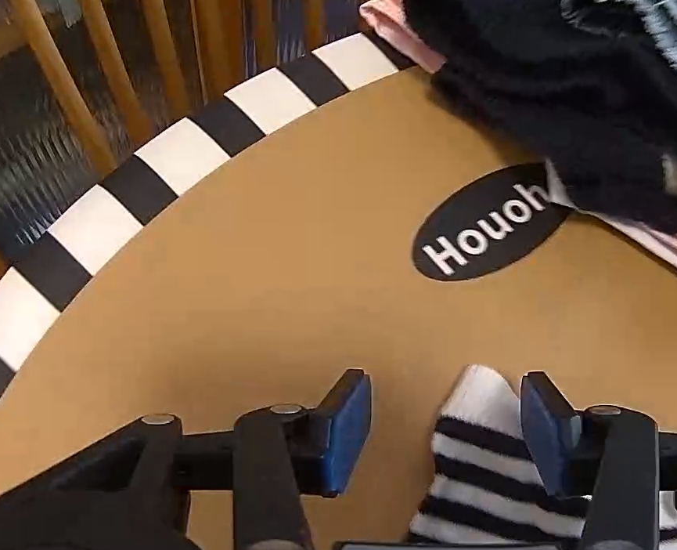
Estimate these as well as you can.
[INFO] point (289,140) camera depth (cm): 23.3
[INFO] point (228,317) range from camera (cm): 19.5
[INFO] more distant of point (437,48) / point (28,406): point (437,48)
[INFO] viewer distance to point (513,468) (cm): 17.4
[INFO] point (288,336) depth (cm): 19.3
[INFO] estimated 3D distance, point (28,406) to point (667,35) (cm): 25.6
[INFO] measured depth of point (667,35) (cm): 17.0
